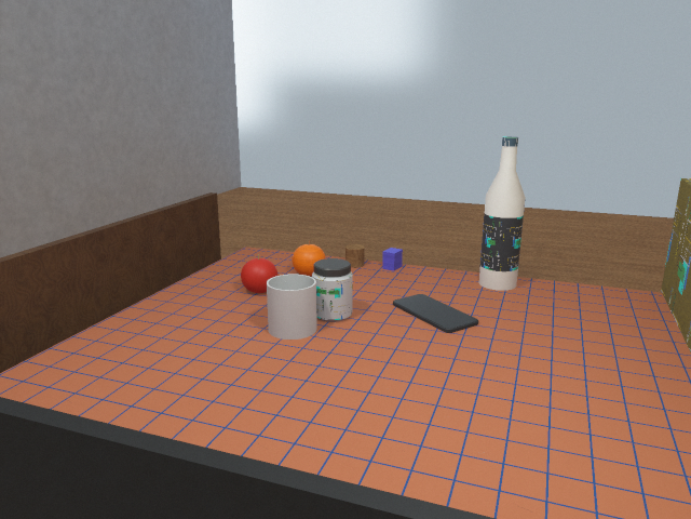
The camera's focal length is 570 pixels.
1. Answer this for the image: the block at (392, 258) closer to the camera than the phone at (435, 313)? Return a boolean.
False
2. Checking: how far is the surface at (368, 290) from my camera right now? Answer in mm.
Its depth is about 1153 mm.
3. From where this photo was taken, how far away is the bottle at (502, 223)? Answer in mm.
1116 mm from the camera.
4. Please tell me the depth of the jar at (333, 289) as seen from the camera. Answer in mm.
I'd estimate 975 mm.
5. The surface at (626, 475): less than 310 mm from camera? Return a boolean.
False
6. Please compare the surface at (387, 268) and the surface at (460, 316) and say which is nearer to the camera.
The surface at (460, 316) is nearer.
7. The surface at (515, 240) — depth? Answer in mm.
I'd say 1130 mm.
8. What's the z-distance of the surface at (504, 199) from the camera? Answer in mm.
Looks like 1102 mm.
